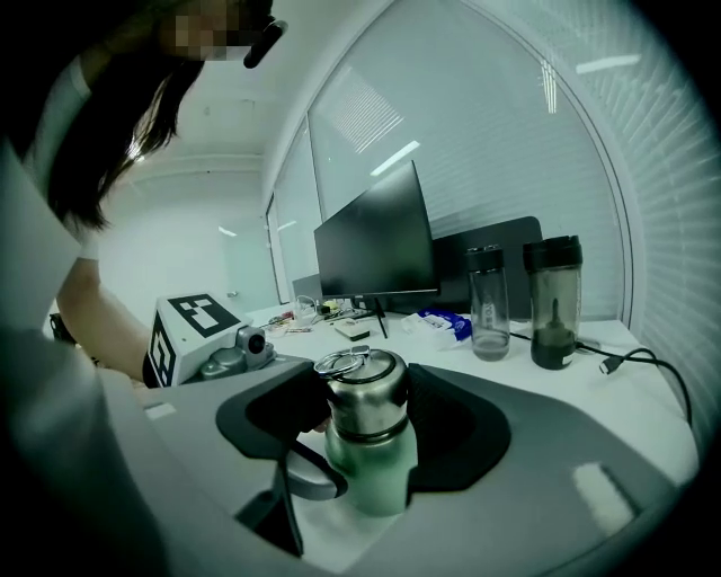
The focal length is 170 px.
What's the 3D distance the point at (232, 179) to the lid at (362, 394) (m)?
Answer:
approx. 3.862 meters
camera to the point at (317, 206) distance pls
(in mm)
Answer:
approx. 1115 millimeters
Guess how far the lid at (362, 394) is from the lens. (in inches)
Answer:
approx. 3.0 inches
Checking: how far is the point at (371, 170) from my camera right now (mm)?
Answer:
approx. 685 millimeters
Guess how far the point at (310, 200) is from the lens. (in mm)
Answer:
approx. 1197 millimeters
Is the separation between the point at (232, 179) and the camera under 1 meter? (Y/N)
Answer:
N
